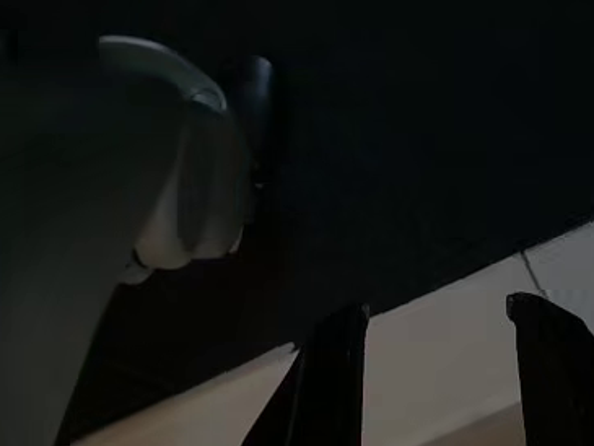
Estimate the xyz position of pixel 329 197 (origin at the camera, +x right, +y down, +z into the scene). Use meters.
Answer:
(0.032, -0.025, 0.632)

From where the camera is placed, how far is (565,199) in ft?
2.004

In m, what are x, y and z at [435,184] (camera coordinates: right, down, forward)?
(0.132, -0.037, 0.615)

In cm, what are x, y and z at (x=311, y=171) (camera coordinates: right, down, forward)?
(1.5, -5.0, 62.9)

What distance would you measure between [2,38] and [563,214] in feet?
1.801

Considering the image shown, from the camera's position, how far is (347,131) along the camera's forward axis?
61.1 cm

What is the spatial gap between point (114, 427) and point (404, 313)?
1.165ft

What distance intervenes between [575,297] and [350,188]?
250mm

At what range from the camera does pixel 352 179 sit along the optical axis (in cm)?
62.3

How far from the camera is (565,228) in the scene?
0.616m

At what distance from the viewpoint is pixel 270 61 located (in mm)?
611

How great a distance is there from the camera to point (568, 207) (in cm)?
61.2

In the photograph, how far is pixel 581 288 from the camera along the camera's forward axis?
0.621m

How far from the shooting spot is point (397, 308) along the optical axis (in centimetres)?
67.0

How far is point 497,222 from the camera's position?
625mm
